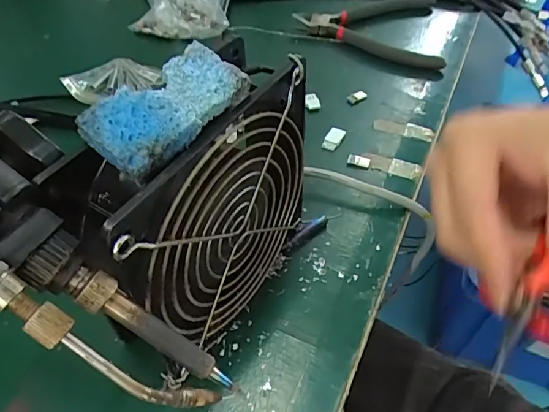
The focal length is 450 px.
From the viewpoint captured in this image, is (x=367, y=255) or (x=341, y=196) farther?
(x=341, y=196)

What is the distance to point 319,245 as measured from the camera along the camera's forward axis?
0.28 metres

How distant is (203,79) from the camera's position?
6.86 inches

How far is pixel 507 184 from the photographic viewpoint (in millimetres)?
237

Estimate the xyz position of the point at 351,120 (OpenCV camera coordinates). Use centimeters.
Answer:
(6.1, -6.8, 35.7)

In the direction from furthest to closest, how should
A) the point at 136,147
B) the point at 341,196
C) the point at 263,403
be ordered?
the point at 341,196
the point at 263,403
the point at 136,147

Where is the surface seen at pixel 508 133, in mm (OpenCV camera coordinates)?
(111, -34, 213)

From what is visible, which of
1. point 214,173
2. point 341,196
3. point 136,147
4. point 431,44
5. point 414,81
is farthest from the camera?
point 431,44

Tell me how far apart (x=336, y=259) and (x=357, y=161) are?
8.4 centimetres

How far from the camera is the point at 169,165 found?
0.16 metres

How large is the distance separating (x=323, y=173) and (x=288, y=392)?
0.14 meters

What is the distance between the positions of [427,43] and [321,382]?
0.34 meters

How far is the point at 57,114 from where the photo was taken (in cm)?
35.7

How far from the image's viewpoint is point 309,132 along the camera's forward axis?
1.141ft

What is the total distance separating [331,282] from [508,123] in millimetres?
125

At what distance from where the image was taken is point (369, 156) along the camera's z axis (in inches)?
12.86

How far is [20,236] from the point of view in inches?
5.29

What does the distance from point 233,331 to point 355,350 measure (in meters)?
0.07

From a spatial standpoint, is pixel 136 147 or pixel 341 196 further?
pixel 341 196

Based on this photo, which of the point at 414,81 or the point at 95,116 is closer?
the point at 95,116

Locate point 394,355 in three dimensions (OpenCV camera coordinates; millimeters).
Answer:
(125, 156, 468)

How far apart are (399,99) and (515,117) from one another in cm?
15.4

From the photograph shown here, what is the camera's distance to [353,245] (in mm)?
275
